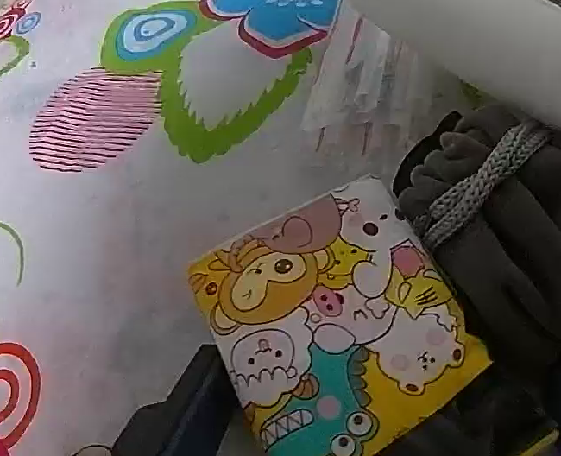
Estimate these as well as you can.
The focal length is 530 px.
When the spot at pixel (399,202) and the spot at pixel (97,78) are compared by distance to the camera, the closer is the spot at pixel (399,202).
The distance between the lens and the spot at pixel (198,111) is 18.3cm.
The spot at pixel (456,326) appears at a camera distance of 9.6cm.
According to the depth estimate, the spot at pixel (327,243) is 11.2cm from the camera.
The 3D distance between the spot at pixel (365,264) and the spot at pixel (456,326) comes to 2.3cm.
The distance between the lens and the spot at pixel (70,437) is 12.2cm.
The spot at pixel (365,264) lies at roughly 10.7cm from the camera.
